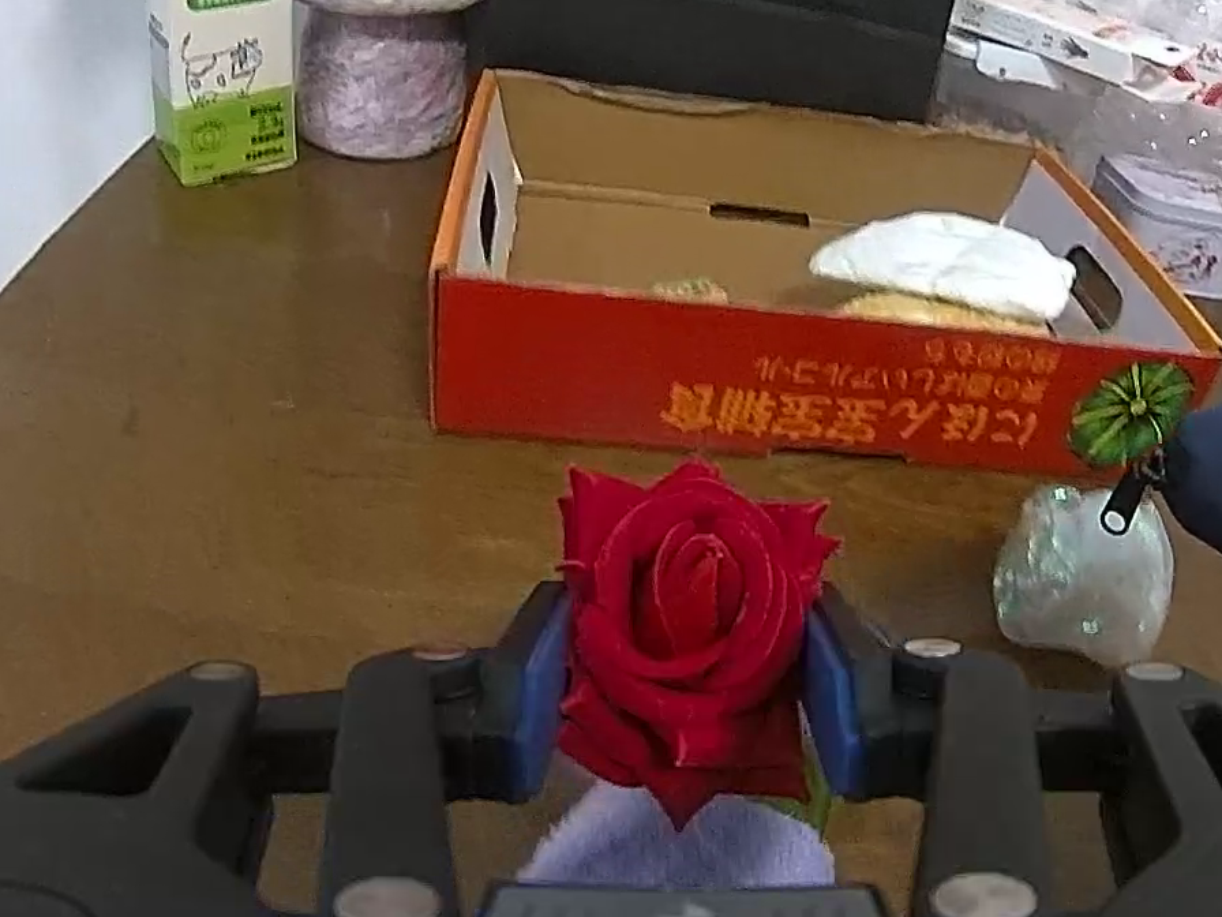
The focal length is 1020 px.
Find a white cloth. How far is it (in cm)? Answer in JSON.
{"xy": [947, 255], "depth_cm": 44.0}
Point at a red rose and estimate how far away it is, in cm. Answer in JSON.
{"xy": [696, 581], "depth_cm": 13.9}
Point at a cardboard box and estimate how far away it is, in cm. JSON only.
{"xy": [583, 199], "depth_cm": 56.3}
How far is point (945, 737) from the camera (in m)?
0.09
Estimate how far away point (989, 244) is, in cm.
44.3
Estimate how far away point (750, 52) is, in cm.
54.8
